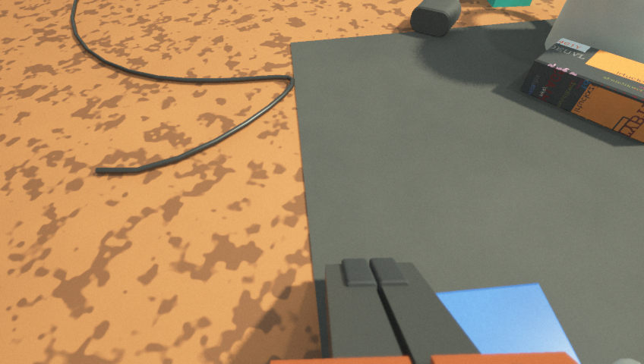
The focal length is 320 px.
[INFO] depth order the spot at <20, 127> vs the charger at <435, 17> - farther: The charger at <435, 17>.
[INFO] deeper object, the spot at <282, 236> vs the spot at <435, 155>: The spot at <435, 155>.
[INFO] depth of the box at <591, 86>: 6 in.
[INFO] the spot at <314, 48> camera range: 9 in.
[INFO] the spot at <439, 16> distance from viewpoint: 9 in.
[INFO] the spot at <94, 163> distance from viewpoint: 6 in.
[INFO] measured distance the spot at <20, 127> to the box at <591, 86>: 12 in.
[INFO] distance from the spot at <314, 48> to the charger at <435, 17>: 3 in.
